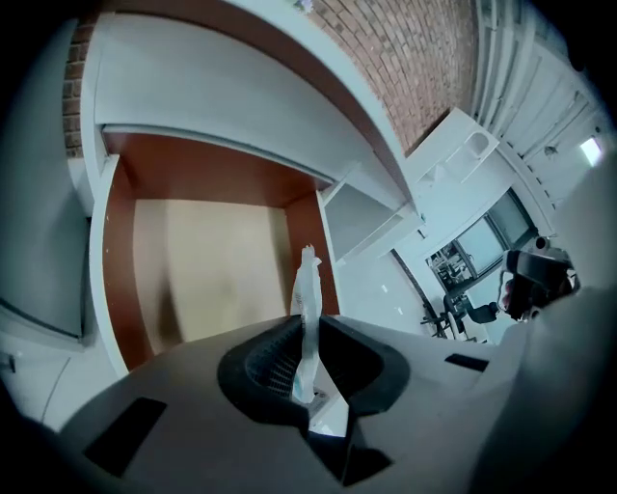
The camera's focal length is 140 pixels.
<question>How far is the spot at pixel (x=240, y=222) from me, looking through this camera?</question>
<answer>10.0 inches.</answer>
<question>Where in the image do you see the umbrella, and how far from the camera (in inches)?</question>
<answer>I don't see the umbrella anywhere in the frame.</answer>
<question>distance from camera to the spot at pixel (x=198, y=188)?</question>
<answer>6.7 inches.</answer>
